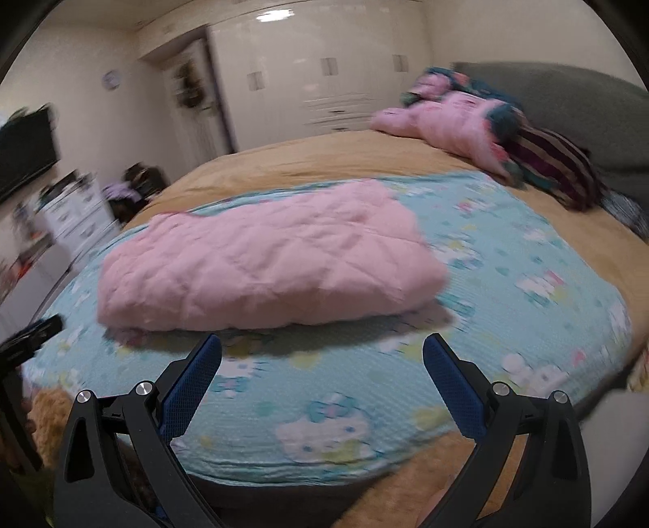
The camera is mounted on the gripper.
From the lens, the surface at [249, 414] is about 22 cm away.
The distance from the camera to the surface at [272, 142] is 253 cm.
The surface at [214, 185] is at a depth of 98 cm.
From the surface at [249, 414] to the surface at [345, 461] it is 11 cm.
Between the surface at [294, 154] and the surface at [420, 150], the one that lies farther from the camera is the surface at [294, 154].
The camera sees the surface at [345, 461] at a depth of 18 cm.
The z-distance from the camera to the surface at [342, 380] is 24 cm.
